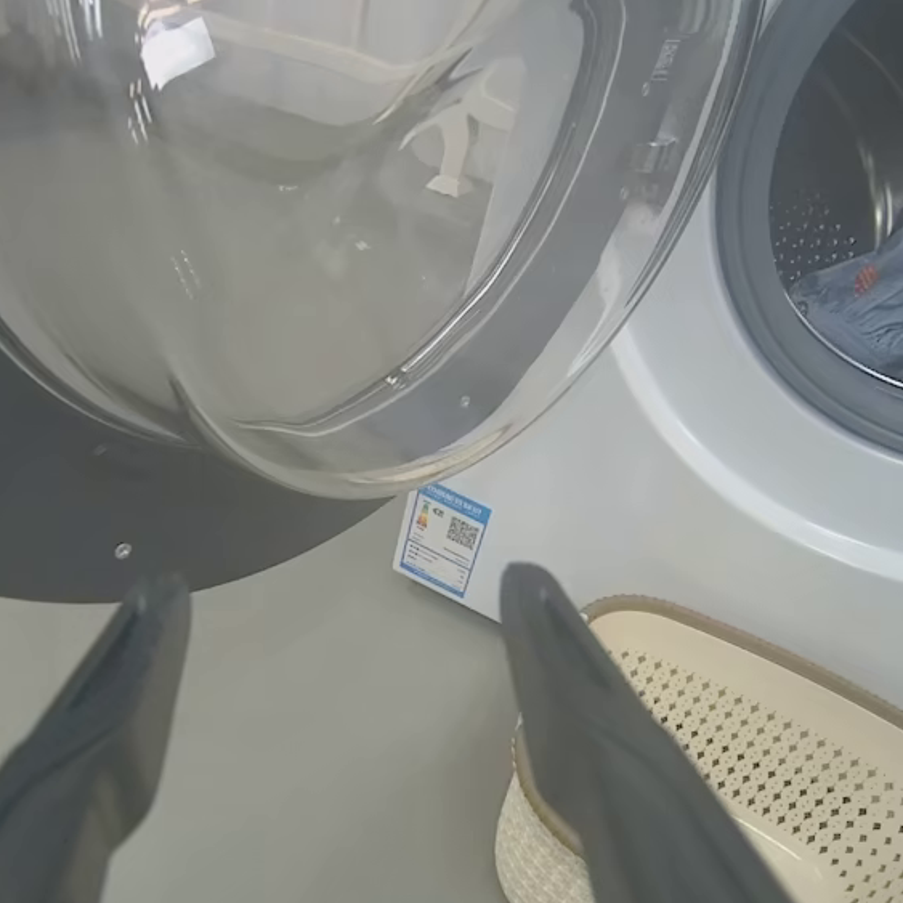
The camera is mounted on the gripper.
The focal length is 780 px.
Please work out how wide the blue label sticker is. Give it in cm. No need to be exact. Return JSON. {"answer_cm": 7}
